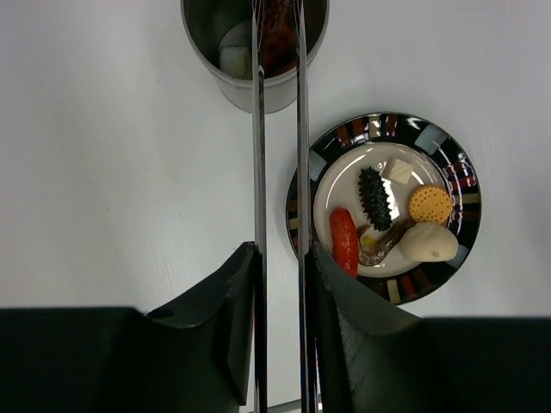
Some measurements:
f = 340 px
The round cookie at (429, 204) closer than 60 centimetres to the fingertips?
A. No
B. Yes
B
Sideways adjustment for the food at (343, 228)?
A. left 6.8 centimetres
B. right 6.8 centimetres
B
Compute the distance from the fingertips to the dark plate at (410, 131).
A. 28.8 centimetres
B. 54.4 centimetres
A
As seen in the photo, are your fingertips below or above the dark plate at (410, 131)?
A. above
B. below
B
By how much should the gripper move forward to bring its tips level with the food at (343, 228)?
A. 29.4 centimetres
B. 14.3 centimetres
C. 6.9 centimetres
B
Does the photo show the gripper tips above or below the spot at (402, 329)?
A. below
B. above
B
